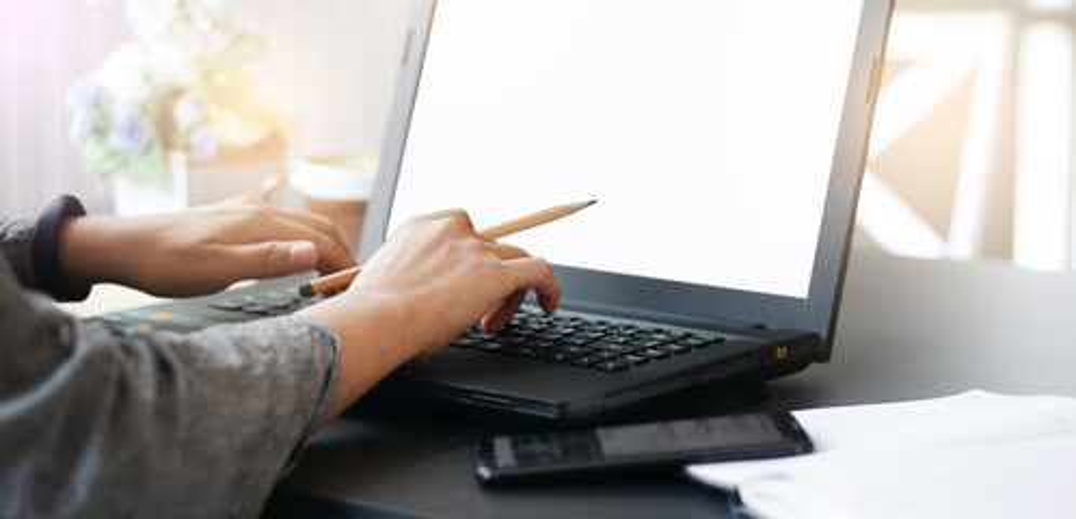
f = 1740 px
Work out which of the yellow pencil and the smartphone is closer to the camera.
Answer:
The smartphone.
Give me the longest visible dimension of the smartphone. I need it in cm.
Answer:
Around 13.3 cm.
Please compute the straight-line distance between the yellow pencil seen at (485, 234) and the smartphone seen at (640, 444). I need it in cm.
Answer:
Around 22.4 cm.
